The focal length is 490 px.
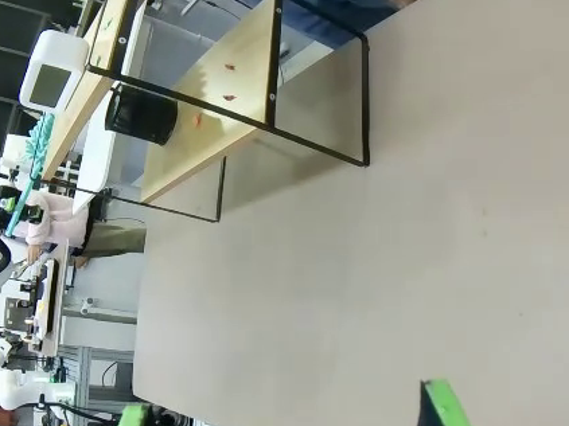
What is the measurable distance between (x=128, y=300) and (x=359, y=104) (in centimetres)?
381.5

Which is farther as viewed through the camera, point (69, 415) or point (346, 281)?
point (69, 415)

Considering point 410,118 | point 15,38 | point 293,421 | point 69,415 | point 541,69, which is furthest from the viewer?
point 15,38

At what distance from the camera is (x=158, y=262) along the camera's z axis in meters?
1.15

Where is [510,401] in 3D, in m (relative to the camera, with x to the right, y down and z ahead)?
(0.208, 0.168, 0.384)

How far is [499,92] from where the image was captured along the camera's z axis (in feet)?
1.53

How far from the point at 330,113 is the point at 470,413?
45.7cm

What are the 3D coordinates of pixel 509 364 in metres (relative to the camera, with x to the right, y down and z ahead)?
(0.208, 0.136, 0.396)

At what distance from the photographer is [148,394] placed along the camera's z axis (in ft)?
3.44

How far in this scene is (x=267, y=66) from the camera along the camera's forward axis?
54.8cm

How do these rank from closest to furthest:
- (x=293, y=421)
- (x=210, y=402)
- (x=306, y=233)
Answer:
(x=293, y=421) → (x=306, y=233) → (x=210, y=402)

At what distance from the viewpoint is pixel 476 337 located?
1.418 ft

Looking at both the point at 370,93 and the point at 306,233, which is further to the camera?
the point at 306,233

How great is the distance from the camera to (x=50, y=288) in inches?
84.11

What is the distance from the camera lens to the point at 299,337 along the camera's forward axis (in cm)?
65.3

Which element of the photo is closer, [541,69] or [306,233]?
[541,69]

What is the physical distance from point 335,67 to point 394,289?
1.184 feet

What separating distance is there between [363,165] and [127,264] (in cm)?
388.3

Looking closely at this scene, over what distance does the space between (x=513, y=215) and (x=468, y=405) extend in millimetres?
188

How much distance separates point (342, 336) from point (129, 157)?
75.33 inches

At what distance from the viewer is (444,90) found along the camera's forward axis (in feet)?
1.75

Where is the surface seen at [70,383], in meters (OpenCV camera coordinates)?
(-1.088, 0.852, 2.175)

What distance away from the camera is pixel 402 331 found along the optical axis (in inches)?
20.05
